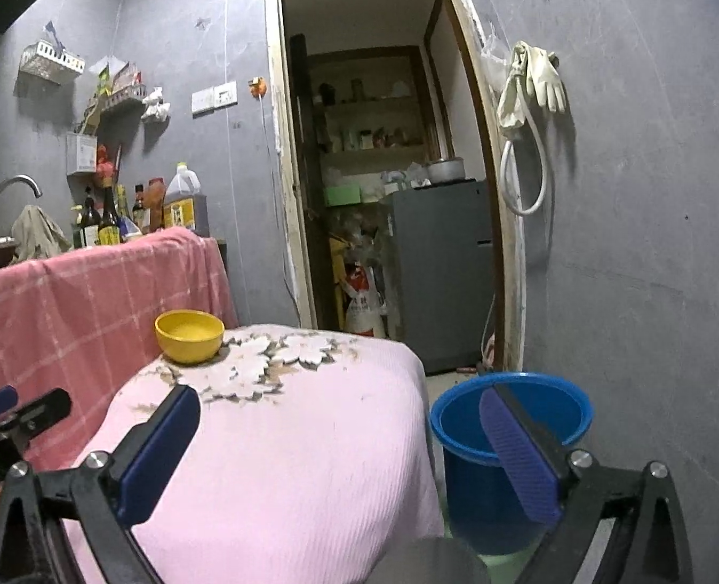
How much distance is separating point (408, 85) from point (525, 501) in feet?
8.32

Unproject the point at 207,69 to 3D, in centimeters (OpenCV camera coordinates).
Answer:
(-52.3, -79.8, 87.2)

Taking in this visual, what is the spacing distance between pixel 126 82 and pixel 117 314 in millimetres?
993

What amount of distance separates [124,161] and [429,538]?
4.517 ft

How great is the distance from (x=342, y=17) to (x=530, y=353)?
84.71 inches

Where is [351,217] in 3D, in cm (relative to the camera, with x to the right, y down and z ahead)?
(-4.8, -49.3, 213.0)

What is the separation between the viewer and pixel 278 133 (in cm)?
93.8

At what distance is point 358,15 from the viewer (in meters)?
1.54

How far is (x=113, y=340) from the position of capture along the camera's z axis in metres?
0.44

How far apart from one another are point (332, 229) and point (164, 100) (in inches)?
53.89

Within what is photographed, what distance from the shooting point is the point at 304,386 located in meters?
0.47

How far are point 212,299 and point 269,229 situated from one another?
29.6cm

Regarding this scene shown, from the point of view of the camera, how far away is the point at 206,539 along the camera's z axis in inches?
7.33

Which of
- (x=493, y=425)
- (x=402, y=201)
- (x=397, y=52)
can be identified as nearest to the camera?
(x=493, y=425)

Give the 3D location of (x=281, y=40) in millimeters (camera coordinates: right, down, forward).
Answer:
(-253, -890, 878)

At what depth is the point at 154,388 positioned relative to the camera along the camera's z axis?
0.43m

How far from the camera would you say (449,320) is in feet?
4.68

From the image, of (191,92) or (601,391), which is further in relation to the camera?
(191,92)

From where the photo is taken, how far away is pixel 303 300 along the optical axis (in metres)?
1.03

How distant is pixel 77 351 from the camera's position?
347 mm

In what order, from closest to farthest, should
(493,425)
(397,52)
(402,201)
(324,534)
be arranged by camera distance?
(493,425) → (324,534) → (402,201) → (397,52)

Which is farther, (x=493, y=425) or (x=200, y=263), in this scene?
(x=200, y=263)

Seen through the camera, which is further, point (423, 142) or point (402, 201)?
point (423, 142)
